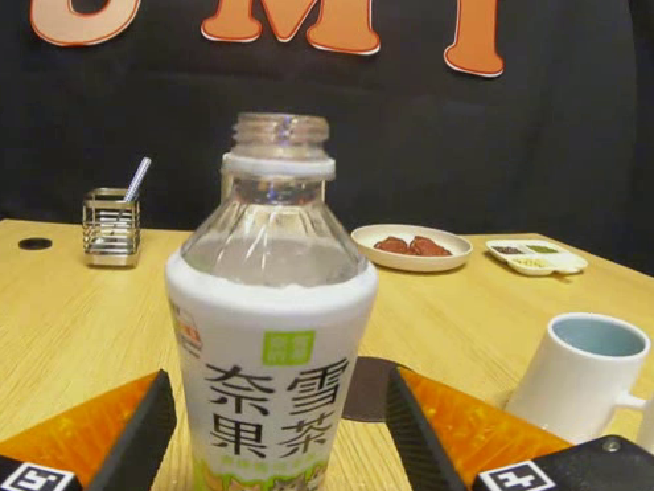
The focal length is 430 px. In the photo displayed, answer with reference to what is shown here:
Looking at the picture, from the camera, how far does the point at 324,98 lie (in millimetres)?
715

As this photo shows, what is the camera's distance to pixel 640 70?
901 mm

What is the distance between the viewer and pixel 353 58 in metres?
0.702

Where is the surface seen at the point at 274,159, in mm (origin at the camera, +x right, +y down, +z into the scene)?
(-15, -28, 120)

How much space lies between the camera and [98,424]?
0.107 m

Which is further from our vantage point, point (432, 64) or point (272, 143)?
point (432, 64)

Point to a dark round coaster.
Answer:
[369,389]

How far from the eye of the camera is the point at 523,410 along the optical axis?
262mm

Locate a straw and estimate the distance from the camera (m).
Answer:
(139,178), 0.528 m

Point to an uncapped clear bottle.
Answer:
[270,364]

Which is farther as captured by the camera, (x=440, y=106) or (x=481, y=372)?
(x=440, y=106)

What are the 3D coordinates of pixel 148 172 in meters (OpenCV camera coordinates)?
(-0.313, -0.142, 0.705)

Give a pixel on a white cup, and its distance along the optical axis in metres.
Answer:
(587, 375), 0.223 metres

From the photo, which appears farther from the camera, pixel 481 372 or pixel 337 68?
pixel 337 68

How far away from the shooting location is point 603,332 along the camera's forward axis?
26.2cm

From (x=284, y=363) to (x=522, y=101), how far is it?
931 millimetres

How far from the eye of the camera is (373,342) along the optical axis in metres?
0.406

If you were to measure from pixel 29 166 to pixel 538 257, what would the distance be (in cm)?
91.4

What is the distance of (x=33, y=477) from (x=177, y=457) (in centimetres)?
19.9

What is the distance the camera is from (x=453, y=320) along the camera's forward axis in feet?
1.478

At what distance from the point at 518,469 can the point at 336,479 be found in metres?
0.199
